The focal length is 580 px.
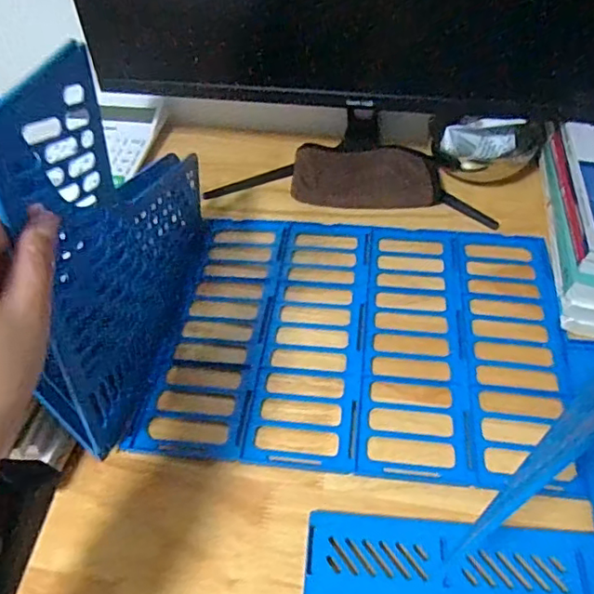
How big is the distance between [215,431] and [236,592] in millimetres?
109

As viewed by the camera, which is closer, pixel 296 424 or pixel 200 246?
pixel 296 424

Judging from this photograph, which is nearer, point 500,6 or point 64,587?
point 64,587

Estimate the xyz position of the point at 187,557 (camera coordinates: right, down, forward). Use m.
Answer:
(-0.070, 0.165, 0.374)

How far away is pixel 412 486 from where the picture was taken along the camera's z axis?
39.2 centimetres

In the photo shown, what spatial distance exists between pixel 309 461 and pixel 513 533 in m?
0.14

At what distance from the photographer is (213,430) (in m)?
0.43

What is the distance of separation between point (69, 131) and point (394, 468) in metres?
0.29

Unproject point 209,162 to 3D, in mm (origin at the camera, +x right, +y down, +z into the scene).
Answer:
(-101, -157, 673)

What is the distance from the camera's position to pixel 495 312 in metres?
0.49

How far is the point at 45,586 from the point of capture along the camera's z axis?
0.36 metres

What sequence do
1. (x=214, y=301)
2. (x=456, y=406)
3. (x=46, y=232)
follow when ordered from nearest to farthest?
1. (x=46, y=232)
2. (x=456, y=406)
3. (x=214, y=301)

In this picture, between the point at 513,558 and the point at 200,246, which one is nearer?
the point at 513,558

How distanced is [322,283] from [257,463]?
177 mm

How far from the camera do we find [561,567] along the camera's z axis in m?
0.35

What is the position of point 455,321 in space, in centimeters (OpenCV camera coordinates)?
(12.9, 2.0, 47.7)

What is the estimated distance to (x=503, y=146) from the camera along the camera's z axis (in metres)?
0.55

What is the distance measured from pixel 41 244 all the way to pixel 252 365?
22.7 centimetres

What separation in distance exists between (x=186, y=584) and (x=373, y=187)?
15.22 inches

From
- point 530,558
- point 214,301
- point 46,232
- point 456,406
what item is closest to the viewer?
point 46,232

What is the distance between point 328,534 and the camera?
37.0 cm

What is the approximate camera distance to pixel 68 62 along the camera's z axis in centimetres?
27.4

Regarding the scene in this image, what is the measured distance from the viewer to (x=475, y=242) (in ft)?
1.77
